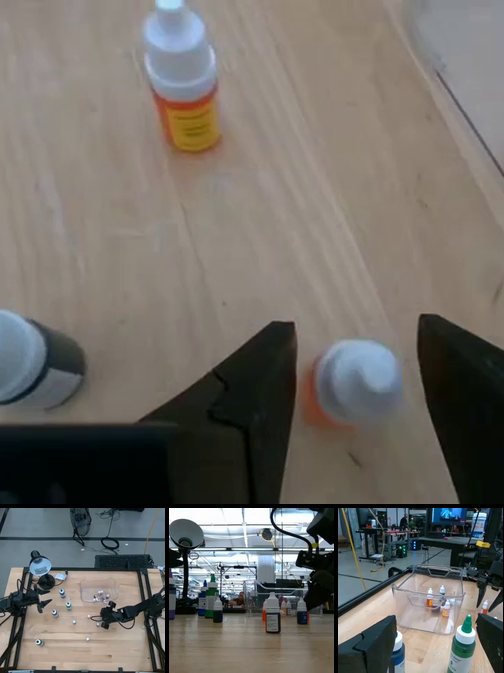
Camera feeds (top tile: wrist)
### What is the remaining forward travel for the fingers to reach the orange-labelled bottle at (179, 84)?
2.6 cm.

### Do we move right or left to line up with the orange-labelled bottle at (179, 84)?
Left.

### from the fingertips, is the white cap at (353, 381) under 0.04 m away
Yes.

